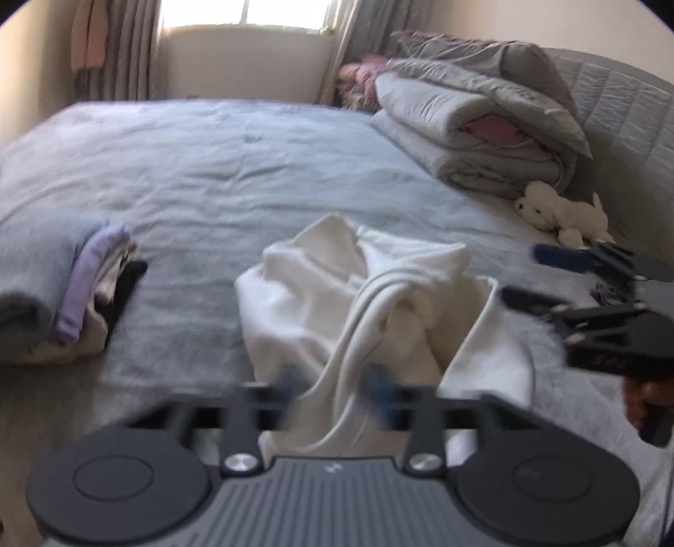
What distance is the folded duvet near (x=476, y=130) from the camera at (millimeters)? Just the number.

620

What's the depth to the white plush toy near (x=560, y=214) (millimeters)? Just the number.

562

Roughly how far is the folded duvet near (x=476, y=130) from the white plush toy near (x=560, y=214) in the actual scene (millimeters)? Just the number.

280

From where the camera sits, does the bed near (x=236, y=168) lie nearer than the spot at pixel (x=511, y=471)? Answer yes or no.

no

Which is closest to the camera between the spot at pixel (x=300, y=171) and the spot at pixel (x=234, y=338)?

spot at pixel (x=234, y=338)

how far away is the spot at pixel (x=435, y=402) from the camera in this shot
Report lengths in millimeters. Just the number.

88

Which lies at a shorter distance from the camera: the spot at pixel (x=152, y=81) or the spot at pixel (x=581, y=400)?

spot at pixel (x=581, y=400)

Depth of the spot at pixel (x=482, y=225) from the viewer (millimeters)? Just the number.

536

